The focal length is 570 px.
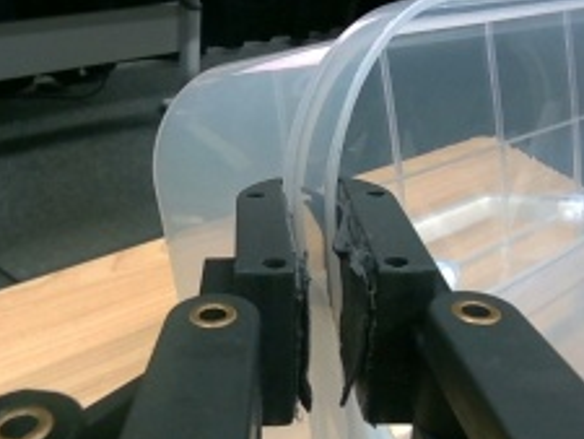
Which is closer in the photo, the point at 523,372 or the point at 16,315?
the point at 523,372

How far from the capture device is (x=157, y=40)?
1.724m

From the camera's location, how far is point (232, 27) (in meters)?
2.446

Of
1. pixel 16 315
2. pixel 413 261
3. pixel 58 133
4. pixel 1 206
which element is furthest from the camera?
pixel 58 133

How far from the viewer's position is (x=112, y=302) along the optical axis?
390 millimetres

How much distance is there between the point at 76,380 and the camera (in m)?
0.336

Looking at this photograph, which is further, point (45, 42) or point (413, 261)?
point (45, 42)

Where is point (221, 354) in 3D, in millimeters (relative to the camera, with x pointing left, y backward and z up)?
(9, -69, -17)

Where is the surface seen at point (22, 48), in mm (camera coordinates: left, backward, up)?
(724, -1503, 458)

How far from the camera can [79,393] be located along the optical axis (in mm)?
328

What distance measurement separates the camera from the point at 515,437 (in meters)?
0.055

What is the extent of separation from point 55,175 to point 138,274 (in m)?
1.340

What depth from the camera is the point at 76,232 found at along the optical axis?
144.2 cm

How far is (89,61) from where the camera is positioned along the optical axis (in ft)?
5.377

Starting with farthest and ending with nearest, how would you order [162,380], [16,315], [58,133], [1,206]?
[58,133] > [1,206] > [16,315] > [162,380]

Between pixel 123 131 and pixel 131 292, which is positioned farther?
pixel 123 131

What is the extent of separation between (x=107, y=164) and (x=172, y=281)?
4.516 ft

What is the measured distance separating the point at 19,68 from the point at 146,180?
0.452 metres

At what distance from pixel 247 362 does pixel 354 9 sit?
9.422ft

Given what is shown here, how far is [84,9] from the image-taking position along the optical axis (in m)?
1.841

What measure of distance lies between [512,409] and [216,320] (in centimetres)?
3.9

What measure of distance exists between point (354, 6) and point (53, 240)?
192.1 centimetres

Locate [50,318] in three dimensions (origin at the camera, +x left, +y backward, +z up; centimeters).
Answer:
(16.3, -37.1, -6.6)
